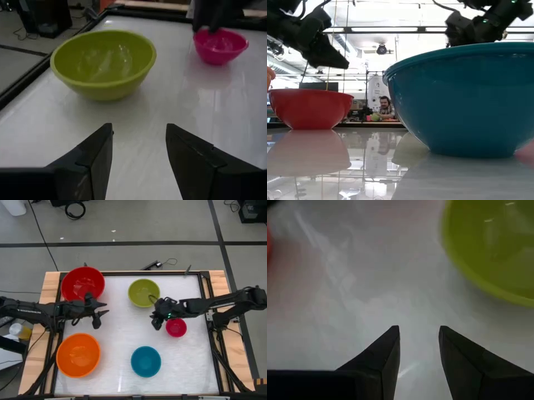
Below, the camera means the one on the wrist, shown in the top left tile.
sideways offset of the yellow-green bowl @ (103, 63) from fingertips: 0.061 meters to the left
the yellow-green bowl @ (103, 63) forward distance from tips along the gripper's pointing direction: 0.294 meters
